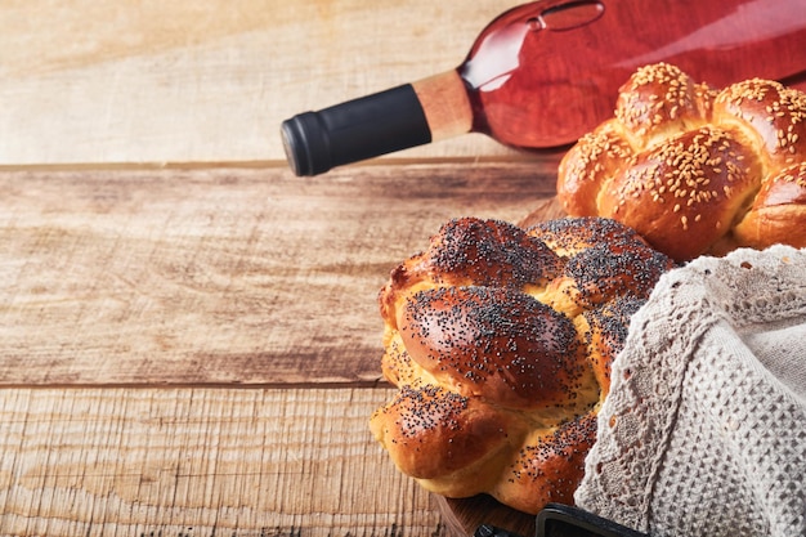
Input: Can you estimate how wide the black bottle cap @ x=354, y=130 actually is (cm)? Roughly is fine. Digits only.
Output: 3
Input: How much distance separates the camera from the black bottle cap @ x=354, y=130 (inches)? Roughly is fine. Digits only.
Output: 31
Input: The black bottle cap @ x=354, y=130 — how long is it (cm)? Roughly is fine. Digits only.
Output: 6
